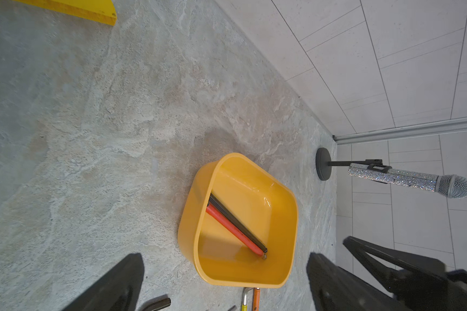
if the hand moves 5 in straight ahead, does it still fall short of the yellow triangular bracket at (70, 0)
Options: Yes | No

Yes

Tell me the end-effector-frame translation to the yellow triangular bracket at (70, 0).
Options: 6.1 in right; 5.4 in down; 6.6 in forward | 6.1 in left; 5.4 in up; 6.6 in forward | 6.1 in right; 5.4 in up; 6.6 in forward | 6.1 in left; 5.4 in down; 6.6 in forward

6.1 in left; 5.4 in up; 6.6 in forward

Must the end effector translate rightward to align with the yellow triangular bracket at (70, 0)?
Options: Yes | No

No

